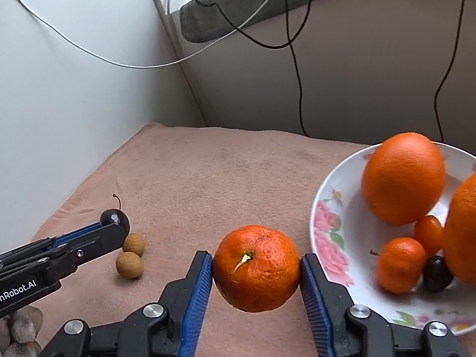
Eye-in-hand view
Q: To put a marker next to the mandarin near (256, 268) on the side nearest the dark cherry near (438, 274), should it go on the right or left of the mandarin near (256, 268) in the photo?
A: right
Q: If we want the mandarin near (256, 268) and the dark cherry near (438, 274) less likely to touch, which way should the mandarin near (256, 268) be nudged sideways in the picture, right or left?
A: left
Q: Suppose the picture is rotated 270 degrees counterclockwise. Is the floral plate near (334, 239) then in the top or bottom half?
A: bottom
